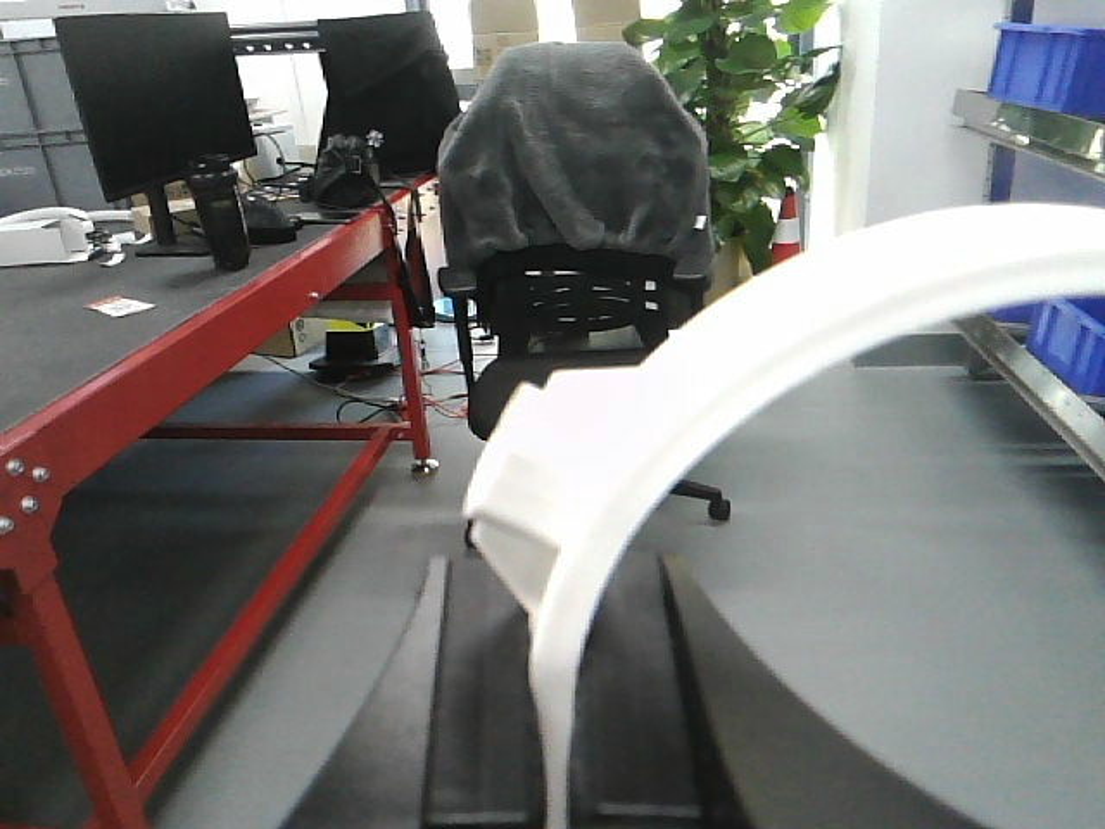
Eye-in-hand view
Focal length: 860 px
teleop here, will the black bottle fit between the pads at 0.3 ft open? (Y/N)
=> Y
Which would the camera see as farther away: the monitor or the leafy plant?
=> the leafy plant
Which one's nearer, the blocky white fitting or the black bottle?
=> the blocky white fitting
